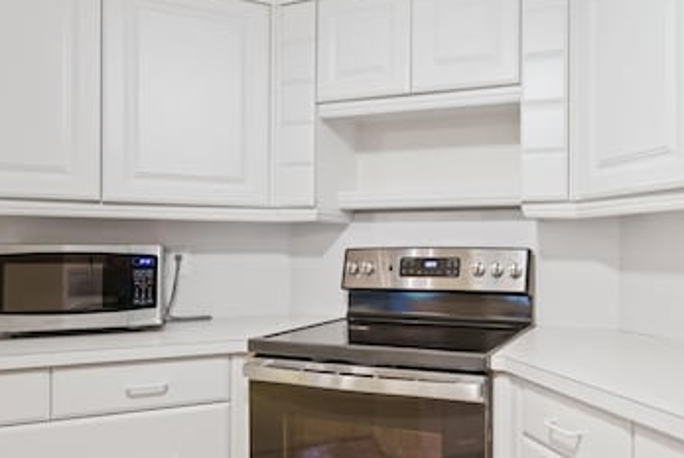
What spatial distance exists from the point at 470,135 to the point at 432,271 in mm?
529

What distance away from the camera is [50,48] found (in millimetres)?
2047

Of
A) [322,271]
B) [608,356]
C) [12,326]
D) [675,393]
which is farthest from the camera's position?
[322,271]

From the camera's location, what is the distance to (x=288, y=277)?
8.28 feet

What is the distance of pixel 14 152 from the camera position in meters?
2.02

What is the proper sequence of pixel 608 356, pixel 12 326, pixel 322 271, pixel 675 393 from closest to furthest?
pixel 675 393, pixel 608 356, pixel 12 326, pixel 322 271

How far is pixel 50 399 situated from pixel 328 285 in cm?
101

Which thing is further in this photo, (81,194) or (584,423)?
(81,194)

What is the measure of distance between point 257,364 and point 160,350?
0.28 metres

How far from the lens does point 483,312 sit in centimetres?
200

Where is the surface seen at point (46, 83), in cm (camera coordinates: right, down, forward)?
(-88, -44, 204)

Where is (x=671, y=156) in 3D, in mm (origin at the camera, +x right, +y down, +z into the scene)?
(772, -171, 1304)

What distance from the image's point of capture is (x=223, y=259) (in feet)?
8.13

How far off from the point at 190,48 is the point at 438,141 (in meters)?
0.91

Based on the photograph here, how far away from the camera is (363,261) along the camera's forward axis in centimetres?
223

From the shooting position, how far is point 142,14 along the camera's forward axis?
2130 millimetres

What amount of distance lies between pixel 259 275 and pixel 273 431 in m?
0.84

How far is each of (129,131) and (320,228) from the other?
75 cm

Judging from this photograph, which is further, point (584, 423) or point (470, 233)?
point (470, 233)

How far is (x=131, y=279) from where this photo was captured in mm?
2088

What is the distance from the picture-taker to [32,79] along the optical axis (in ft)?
6.67

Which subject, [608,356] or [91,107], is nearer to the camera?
[608,356]

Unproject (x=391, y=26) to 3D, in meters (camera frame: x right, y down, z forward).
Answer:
(0.17, -0.67, 2.03)
